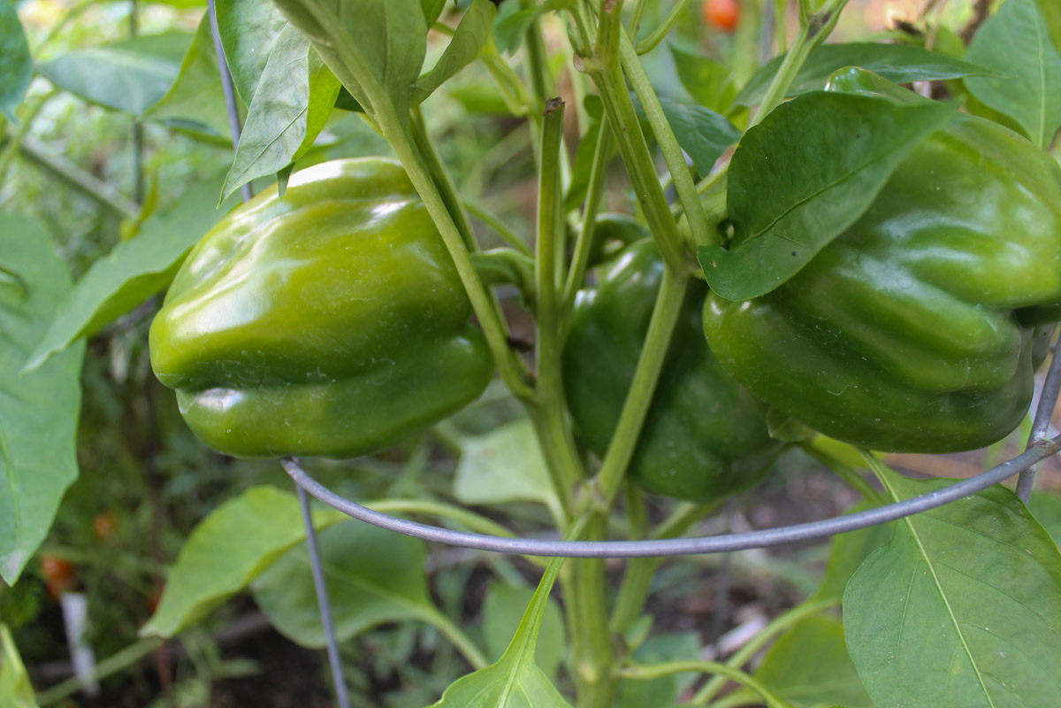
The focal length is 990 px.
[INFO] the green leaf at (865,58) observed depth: 293 mm
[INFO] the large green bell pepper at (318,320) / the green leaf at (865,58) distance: 178 mm
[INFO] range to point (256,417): 299 mm
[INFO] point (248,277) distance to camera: 282 mm
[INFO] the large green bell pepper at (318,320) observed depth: 280 mm
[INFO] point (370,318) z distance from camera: 285 mm
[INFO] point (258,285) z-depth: 280 mm
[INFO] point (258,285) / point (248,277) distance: 5 mm
